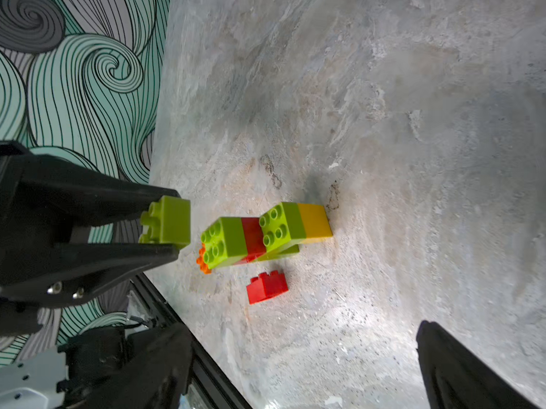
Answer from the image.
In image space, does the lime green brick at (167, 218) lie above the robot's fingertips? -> Yes.
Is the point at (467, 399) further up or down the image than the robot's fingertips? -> Down.
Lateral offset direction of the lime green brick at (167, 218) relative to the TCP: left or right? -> Left.
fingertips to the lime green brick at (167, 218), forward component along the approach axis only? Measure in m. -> 0.088 m.
